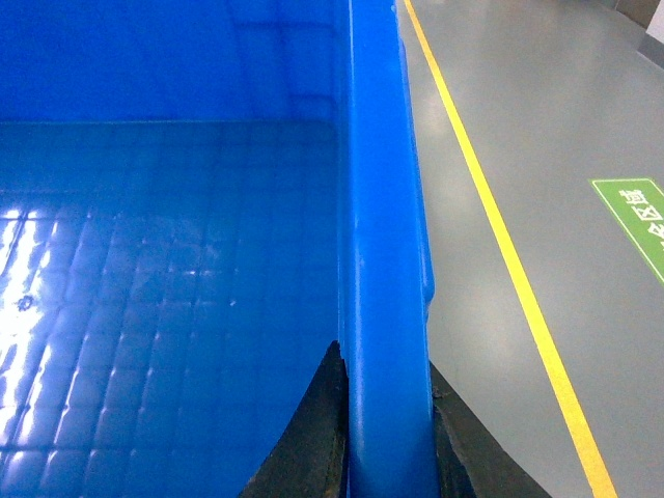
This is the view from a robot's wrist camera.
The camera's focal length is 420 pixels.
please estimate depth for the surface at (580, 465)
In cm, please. The z-distance from the camera to the surface at (580, 465) is 108.2 cm.
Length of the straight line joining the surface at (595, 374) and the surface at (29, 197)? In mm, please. The distance separating the surface at (595, 374) and the surface at (29, 197) is roughly 1411 mm.
